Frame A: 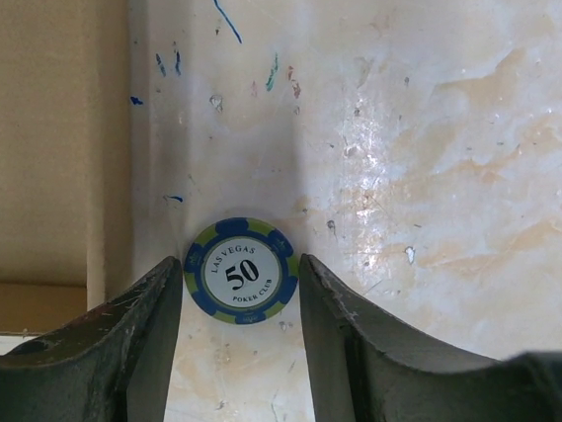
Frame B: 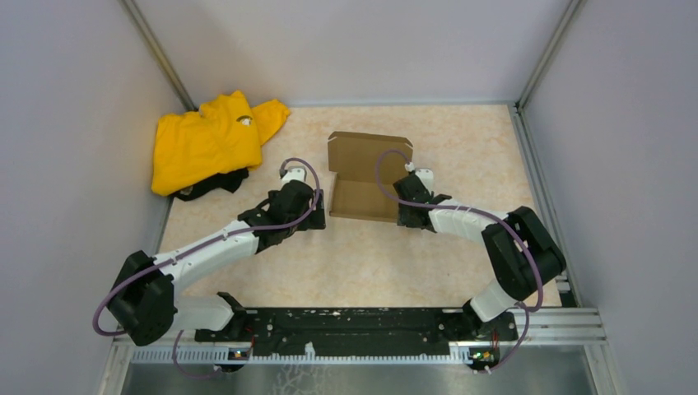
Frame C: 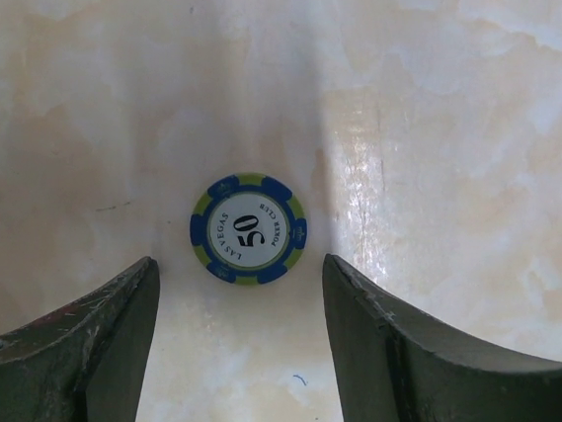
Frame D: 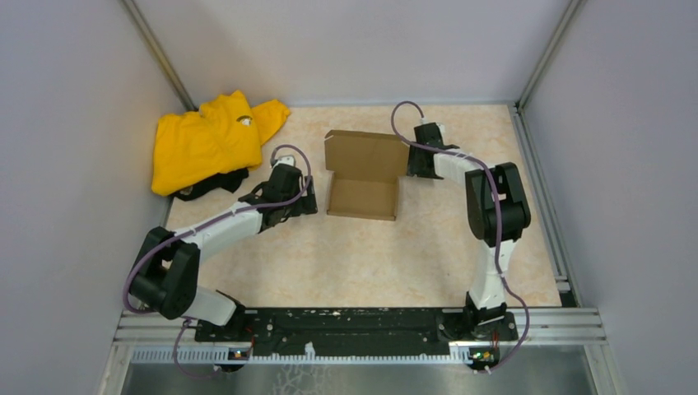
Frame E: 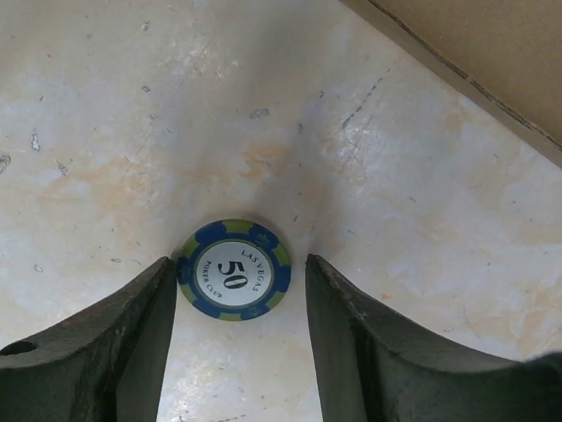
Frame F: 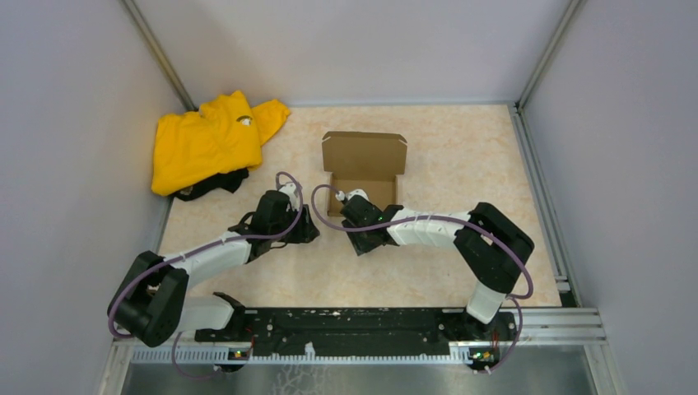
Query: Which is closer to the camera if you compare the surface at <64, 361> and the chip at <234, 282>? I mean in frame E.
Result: Between the chip at <234, 282> and the surface at <64, 361>, the nearer to the camera turns out to be the surface at <64, 361>.
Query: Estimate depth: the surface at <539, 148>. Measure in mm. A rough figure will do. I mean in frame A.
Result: The surface at <539, 148> sits 146 millimetres from the camera.
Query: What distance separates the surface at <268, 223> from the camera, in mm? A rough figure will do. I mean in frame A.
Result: The distance between the lens and the surface at <268, 223> is 147 millimetres.
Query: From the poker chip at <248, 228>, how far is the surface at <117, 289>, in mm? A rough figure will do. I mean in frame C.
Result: Taking depth into account, the poker chip at <248, 228> and the surface at <117, 289> are 54 millimetres apart.
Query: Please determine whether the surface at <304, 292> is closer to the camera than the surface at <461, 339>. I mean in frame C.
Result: no
